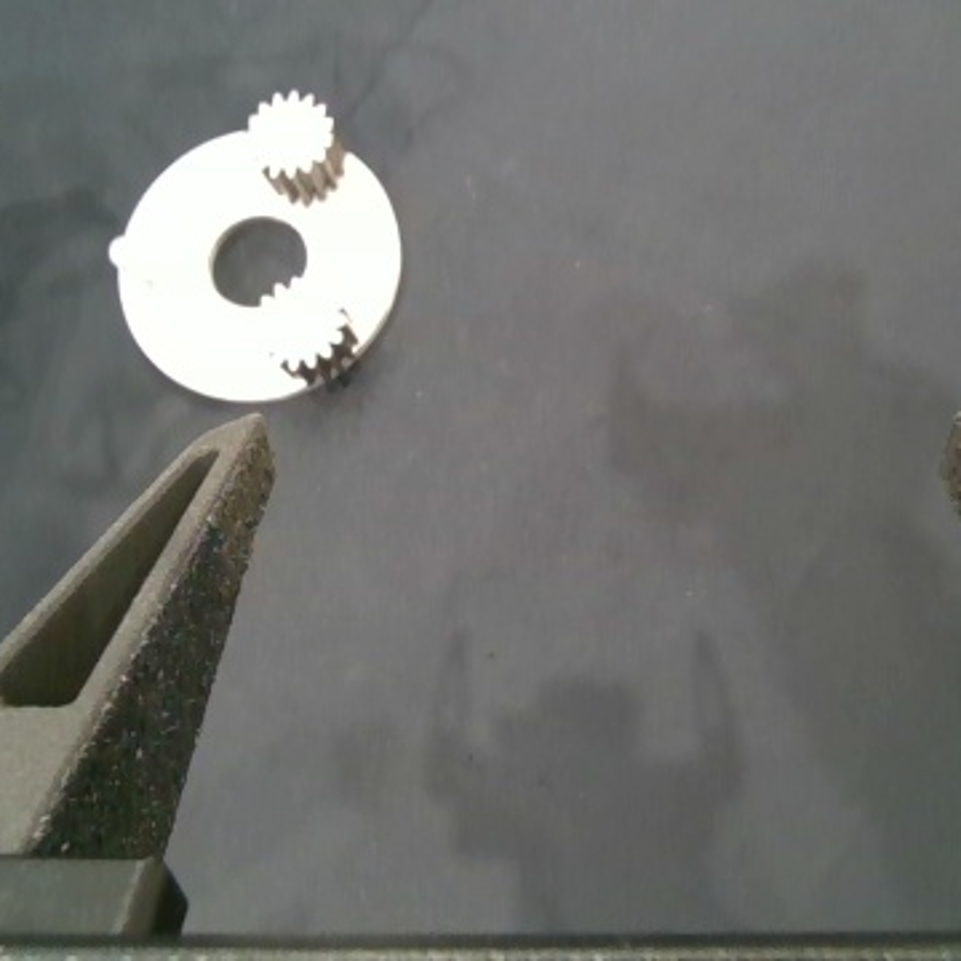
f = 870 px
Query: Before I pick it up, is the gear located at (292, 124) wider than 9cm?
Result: No.
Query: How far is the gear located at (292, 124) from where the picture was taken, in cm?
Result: ~39.7cm.
